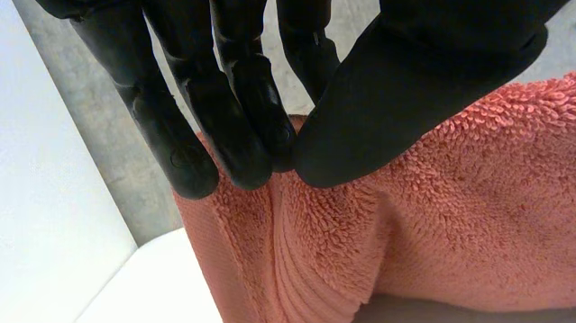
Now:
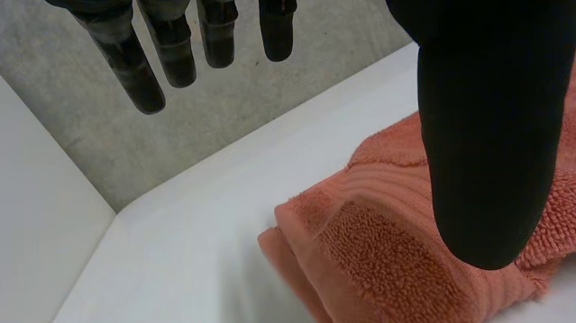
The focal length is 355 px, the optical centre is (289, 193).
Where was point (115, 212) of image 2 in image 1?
[138, 246]
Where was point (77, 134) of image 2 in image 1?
[120, 174]
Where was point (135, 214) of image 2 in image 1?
[153, 251]
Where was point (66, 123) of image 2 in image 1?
[113, 163]
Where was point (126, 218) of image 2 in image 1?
[145, 253]
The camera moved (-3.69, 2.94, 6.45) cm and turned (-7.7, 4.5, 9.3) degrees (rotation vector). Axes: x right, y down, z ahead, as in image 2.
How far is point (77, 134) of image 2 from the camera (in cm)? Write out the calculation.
Match in image 1: (120, 174)
Lens distortion: small
With the camera's turn undone = (120, 174) rotated by (7.7, -4.5, -9.3) degrees = (77, 156)
Shift in y = 156 - 134 = 22 px
Pixels from centre = 156 - 193 = -37 px
Depth = (focal length * move down - pixels from centre * move ahead) / shift = (355 * 2.94 - (-37) * 6.45) / 22 = (1043.7 - (-238.65)) / 22 = 1282.35 / 22 = 58.3 cm
